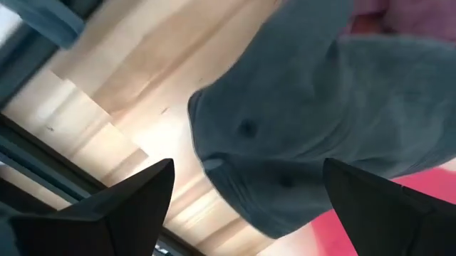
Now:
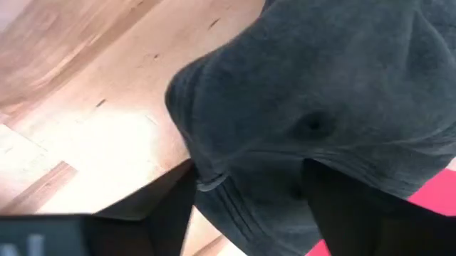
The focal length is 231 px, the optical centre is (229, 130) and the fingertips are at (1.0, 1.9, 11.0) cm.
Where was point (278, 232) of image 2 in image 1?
[271, 210]
